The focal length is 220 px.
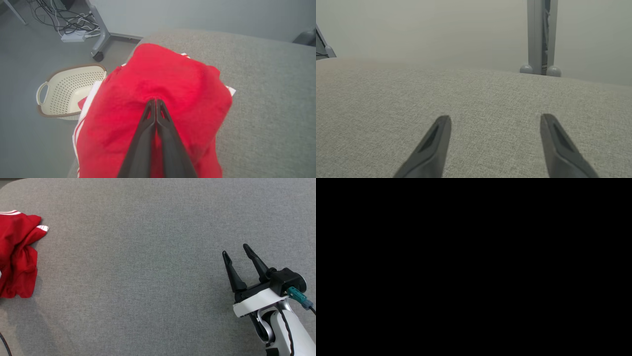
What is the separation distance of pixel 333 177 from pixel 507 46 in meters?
0.525

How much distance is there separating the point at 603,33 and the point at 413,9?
555mm

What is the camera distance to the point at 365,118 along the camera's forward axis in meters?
0.276

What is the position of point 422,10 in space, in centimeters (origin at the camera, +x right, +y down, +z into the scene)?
(-15.9, -24.0, 71.4)

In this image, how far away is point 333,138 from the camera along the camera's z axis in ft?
0.823

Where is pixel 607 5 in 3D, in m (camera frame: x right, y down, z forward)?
(0.289, -0.182, 0.467)

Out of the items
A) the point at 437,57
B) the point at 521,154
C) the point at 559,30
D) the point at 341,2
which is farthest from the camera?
the point at 341,2

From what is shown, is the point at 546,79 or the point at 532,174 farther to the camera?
the point at 546,79

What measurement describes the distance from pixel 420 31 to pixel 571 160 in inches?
29.61

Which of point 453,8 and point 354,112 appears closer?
point 354,112

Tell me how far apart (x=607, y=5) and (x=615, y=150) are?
40.7 centimetres

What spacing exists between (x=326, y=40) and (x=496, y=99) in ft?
3.546

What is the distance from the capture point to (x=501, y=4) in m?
0.579

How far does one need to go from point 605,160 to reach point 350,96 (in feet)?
1.090

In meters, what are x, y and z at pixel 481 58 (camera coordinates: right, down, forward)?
(0.024, -0.094, 0.700)

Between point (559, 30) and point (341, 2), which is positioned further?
point (341, 2)

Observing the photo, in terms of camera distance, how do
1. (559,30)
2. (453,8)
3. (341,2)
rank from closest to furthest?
(559,30) → (453,8) → (341,2)

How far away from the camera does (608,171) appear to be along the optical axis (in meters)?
0.161

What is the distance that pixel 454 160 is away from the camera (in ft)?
0.639

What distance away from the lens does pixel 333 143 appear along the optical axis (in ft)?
0.795

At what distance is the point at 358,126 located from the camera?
262 mm

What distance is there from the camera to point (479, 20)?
0.636 m

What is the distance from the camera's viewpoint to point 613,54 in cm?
50.9
